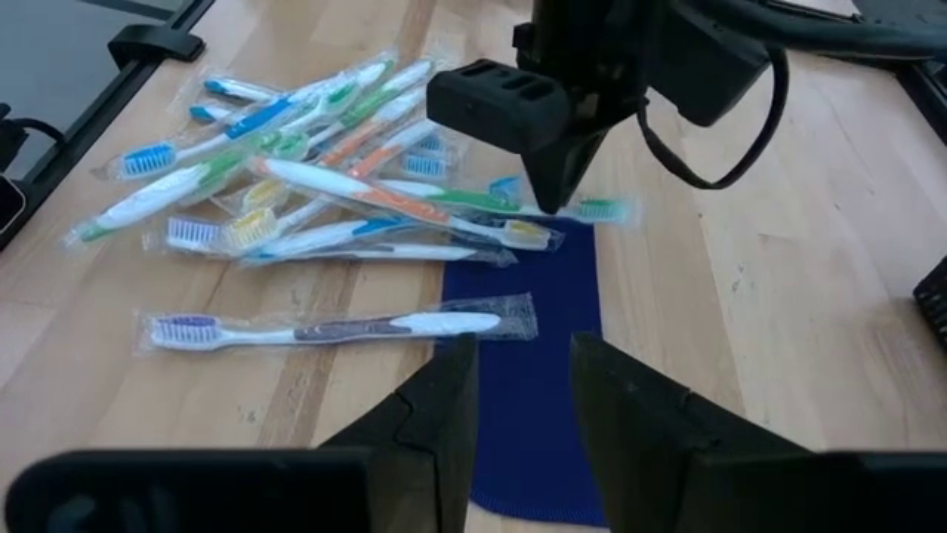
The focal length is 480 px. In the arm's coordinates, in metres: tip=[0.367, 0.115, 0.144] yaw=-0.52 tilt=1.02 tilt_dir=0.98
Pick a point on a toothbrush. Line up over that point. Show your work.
Toothbrush: at (182, 332)
Spot straight below the gripper: (459, 497)
Offset right in the image ~ -0.142 m
Offset up in the image ~ 0.067 m
Image right, in the arm's axes = (cos(yaw), sin(yaw)) = (cos(-0.52), sin(-0.52)) = (0.868, -0.497)
Image up, in the arm's axes = (-sin(yaw), cos(yaw)) = (0.497, 0.868)
Move = offset right * image right + offset up * image up = -0.142 * (0.868, -0.497) + 0.067 * (0.497, 0.868) = (-0.090, 0.129) m
Goal = tip + move = (0.367, 0.115) + (-0.090, 0.129) = (0.277, 0.244) m
Distance to move = sqrt((-0.090)**2 + 0.129**2) = 0.157 m
Lined up before the move (within 0.02 m)? 0.157 >= 0.02, so no
